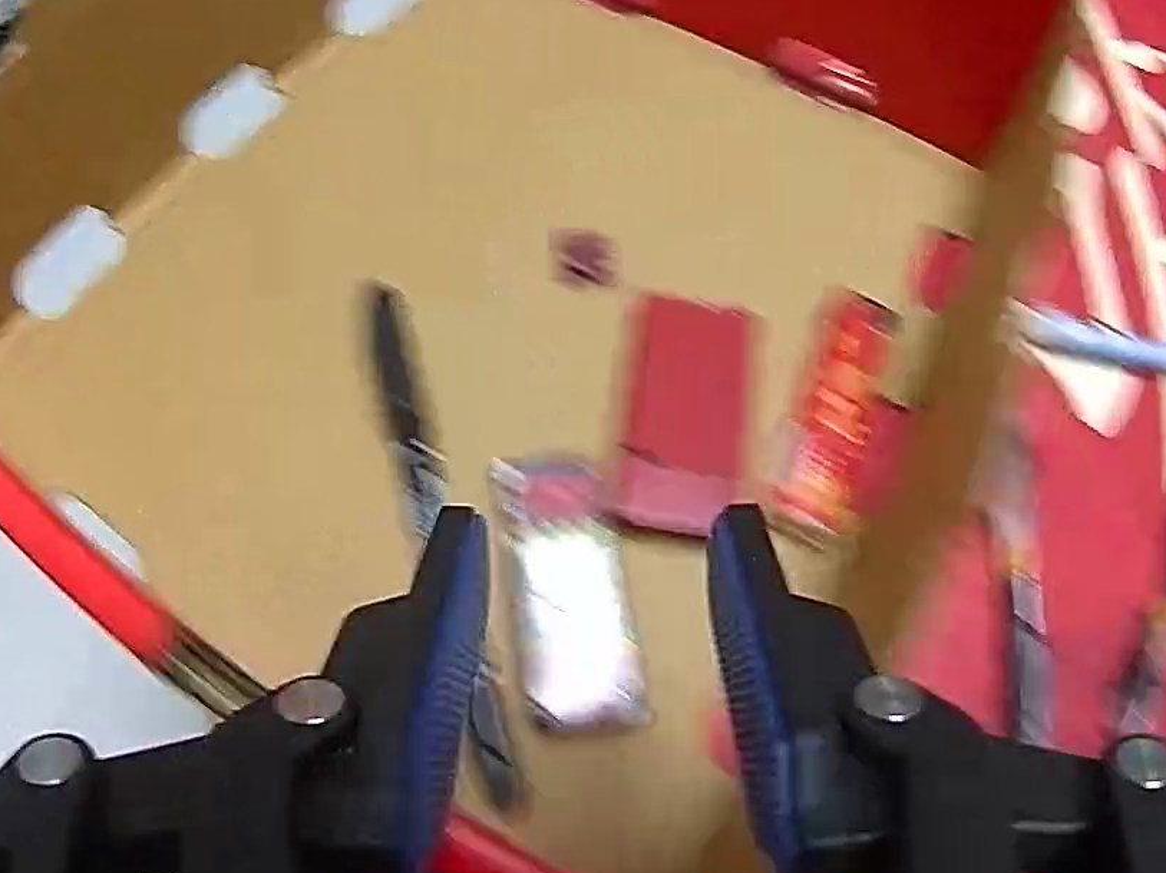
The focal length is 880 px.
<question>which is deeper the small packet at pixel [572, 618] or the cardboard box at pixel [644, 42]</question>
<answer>the cardboard box</answer>
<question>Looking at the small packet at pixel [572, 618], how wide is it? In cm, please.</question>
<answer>2.5 centimeters</answer>
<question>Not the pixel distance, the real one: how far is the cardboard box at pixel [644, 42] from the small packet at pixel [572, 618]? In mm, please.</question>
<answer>223 millimeters</answer>
